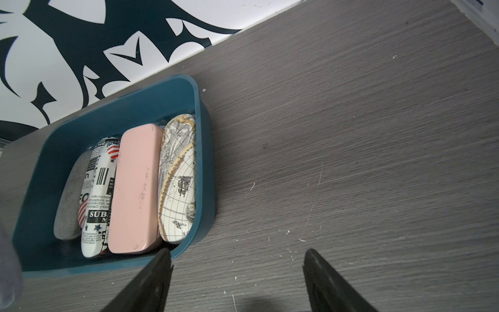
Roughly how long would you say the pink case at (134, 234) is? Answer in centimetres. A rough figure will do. 16 cm.
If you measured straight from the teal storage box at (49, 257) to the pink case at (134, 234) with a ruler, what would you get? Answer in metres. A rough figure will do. 0.22 m.
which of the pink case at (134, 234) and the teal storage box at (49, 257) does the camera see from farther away The teal storage box.
